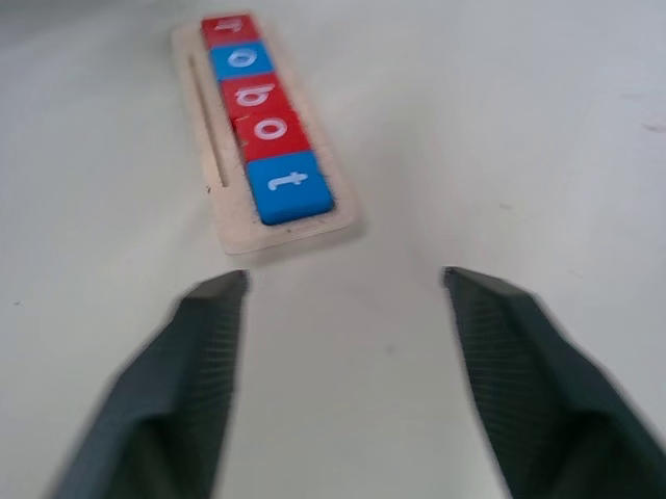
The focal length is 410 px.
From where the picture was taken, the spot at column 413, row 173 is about 19.2 cm away.
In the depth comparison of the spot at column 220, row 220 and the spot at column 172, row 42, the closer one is the spot at column 220, row 220.
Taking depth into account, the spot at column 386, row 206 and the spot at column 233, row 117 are 8.3 cm apart.
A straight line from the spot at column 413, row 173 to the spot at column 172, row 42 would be 16.1 cm long.
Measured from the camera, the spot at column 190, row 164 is 18.8 cm away.
